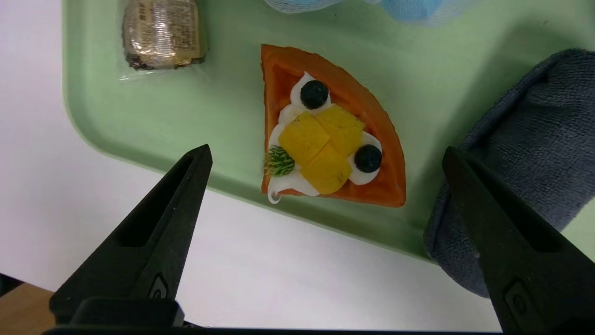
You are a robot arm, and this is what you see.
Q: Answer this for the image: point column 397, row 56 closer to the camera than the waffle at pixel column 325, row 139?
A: Nope.
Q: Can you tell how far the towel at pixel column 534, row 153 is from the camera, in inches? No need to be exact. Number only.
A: 5
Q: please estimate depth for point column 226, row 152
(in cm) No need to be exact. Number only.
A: 20
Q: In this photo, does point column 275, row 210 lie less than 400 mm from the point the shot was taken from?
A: Yep.
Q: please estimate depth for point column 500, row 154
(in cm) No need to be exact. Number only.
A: 14
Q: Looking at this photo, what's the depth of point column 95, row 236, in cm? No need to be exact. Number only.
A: 25
